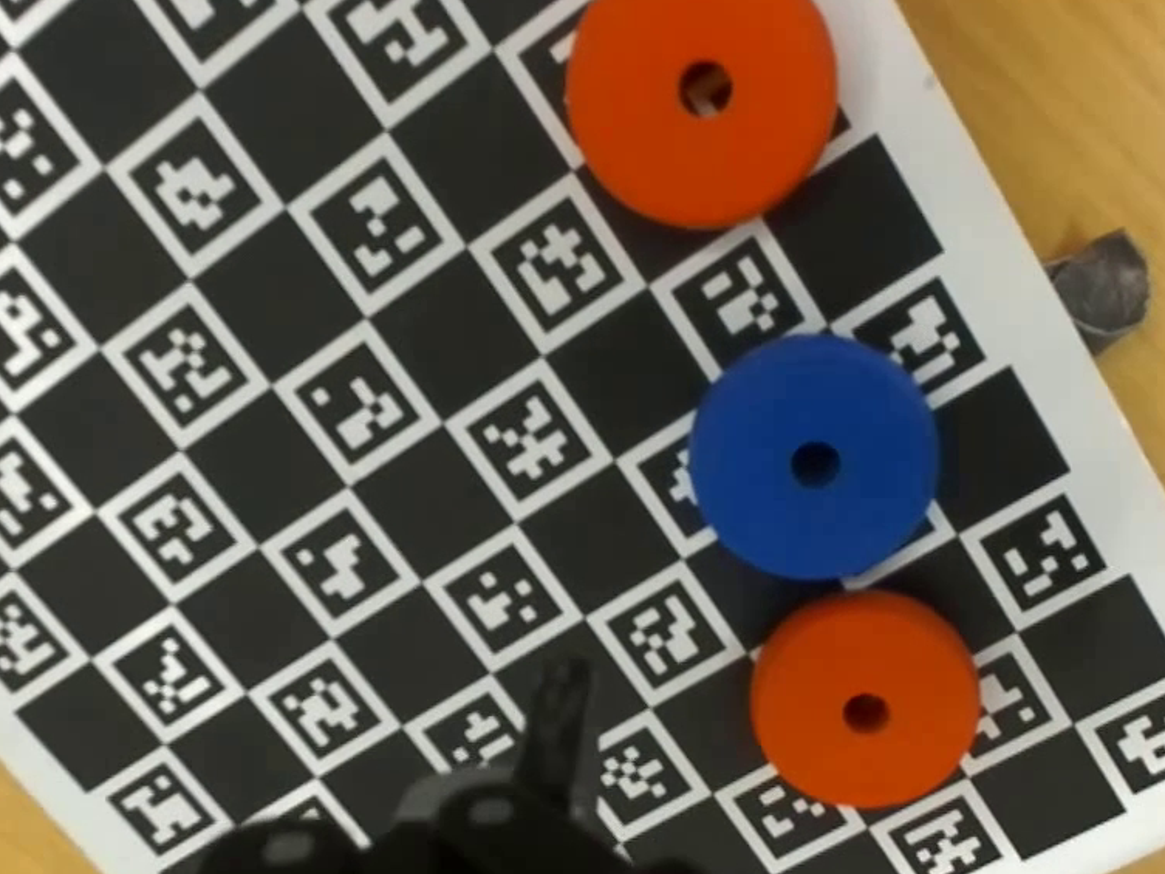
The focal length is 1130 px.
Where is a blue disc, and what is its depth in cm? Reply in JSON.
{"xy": [816, 419], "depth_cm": 16.8}
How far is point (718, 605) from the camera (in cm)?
18.9
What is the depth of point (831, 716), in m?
0.182
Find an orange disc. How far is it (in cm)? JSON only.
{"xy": [865, 676], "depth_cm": 18.0}
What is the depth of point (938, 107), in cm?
16.2
